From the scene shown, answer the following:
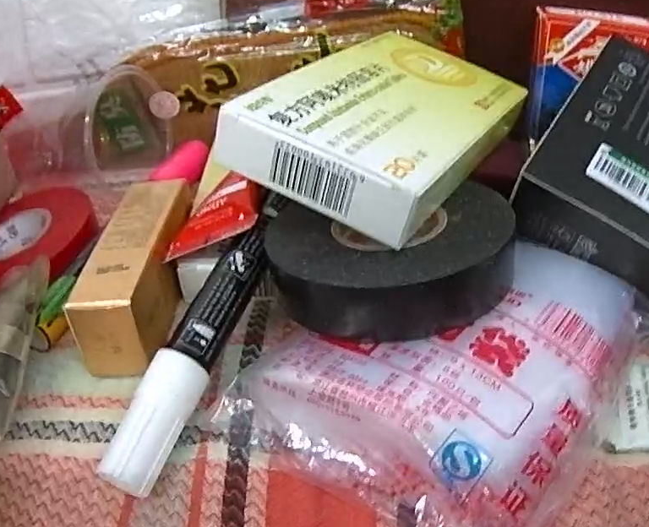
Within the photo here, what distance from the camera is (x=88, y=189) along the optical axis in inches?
11.43

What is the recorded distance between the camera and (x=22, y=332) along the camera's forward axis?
0.191 meters

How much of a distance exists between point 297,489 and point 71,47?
0.277 metres

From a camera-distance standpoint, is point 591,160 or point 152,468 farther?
point 591,160

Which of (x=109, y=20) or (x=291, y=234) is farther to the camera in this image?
(x=109, y=20)

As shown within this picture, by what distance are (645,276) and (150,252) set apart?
0.165m

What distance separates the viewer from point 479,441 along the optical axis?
14.7 cm

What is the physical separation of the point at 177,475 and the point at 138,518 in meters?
0.017

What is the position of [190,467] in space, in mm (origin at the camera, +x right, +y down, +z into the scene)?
(-40, 58, 173)

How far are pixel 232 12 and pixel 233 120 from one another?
138 millimetres

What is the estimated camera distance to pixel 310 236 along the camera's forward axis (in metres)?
0.195

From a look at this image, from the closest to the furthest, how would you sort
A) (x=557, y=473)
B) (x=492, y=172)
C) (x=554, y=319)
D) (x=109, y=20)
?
(x=557, y=473), (x=554, y=319), (x=492, y=172), (x=109, y=20)

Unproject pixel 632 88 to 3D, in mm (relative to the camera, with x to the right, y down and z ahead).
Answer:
(114, -72, 215)

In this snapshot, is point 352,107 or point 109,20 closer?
point 352,107

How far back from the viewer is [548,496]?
0.482ft

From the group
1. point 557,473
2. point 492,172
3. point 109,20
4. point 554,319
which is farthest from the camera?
point 109,20

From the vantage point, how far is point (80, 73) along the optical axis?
32.4 centimetres

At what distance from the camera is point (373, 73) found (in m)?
0.223

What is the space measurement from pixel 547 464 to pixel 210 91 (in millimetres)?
239

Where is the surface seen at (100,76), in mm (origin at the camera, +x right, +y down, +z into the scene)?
(-122, -106, 320)

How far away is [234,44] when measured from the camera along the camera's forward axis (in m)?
0.292

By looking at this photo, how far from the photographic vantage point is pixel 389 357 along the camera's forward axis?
0.169 meters

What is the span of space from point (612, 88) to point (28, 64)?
0.985ft
